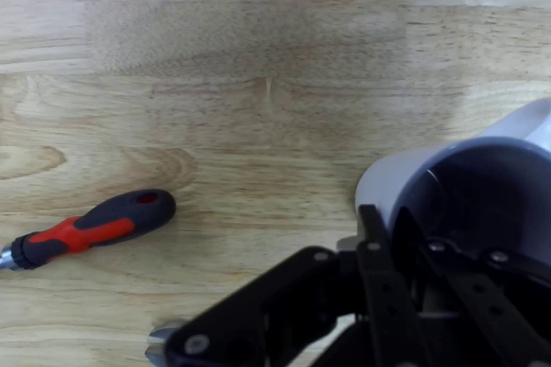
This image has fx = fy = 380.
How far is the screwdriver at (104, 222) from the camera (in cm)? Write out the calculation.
Real size ≈ 12.4 cm
Edges: (1, 254), (174, 201)
Apparent size = √((174 − 1)² + (254 − 201)²) = 181 px
Depth = focal length × real size ÷ apparent size = 380 × 12.4 ÷ 181 = 26.0 cm
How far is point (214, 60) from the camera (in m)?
0.27
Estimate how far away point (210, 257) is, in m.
0.28
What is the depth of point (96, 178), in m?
0.28
